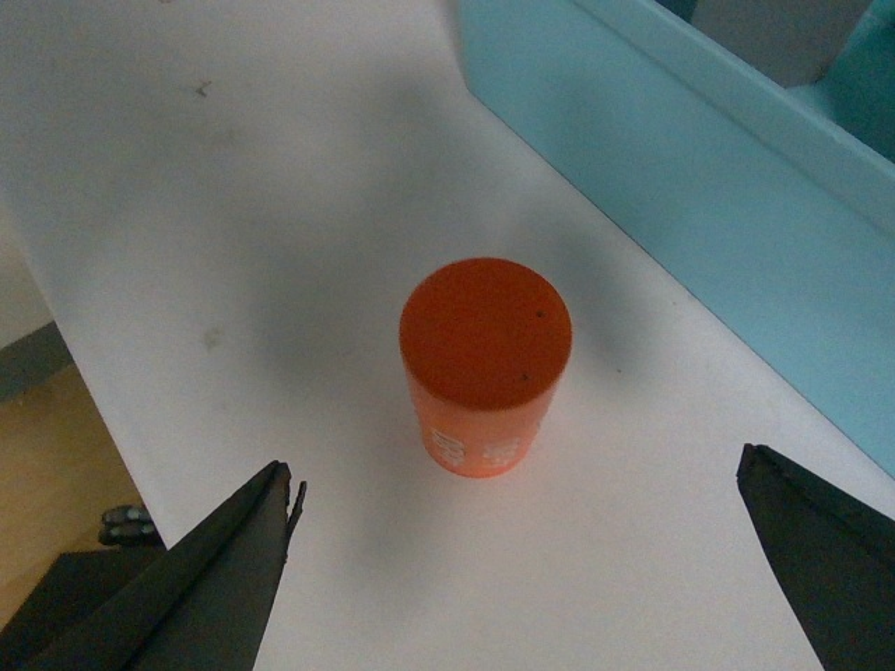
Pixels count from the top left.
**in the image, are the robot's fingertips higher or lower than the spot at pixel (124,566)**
Higher.

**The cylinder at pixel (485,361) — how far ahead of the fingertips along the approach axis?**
44 mm.

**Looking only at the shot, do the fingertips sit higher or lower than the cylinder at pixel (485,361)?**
Lower.

